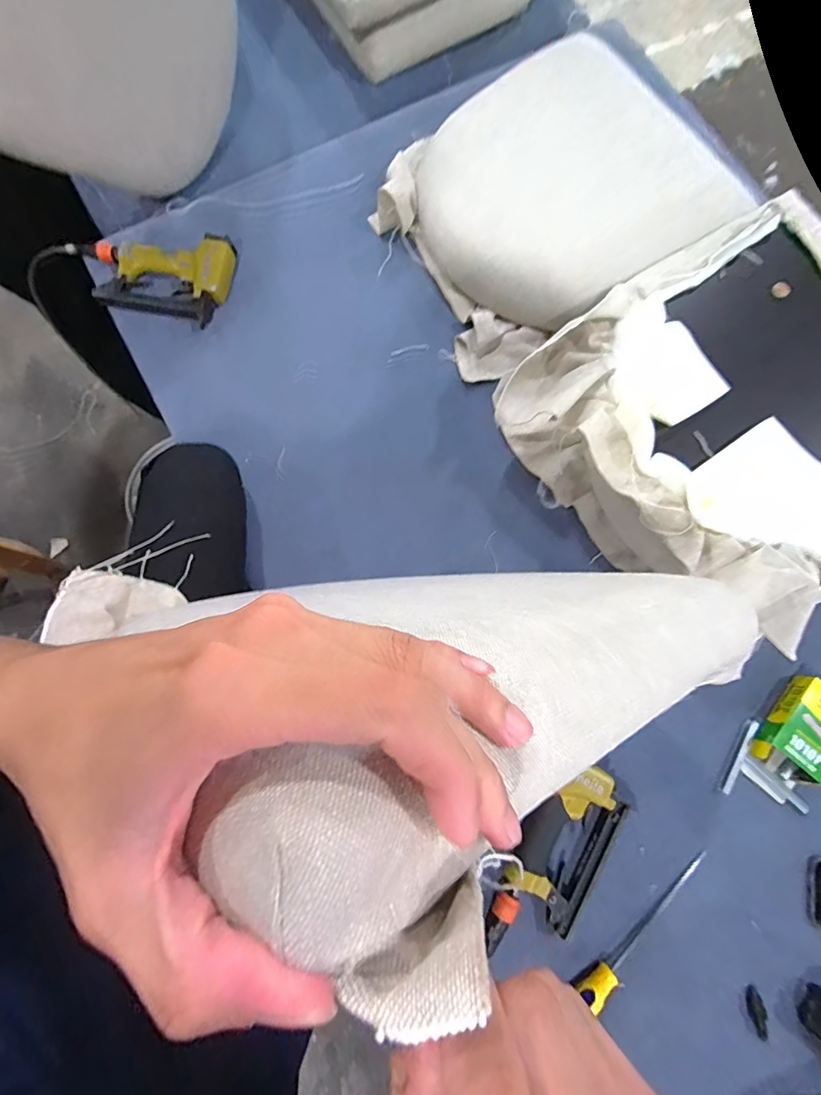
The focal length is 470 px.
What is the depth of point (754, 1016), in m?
0.570
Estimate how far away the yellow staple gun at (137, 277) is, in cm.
73.9
